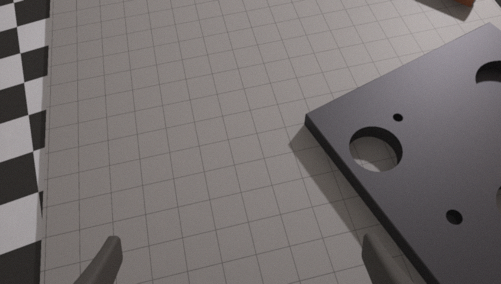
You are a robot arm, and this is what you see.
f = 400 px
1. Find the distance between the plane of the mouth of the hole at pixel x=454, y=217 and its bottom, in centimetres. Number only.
0.7
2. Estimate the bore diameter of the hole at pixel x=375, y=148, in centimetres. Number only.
3.0
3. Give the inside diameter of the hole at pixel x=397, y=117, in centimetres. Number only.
0.6
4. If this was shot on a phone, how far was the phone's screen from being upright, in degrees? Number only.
59
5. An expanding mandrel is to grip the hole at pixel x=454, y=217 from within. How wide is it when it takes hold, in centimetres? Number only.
0.8
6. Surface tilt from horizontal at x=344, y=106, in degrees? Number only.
0
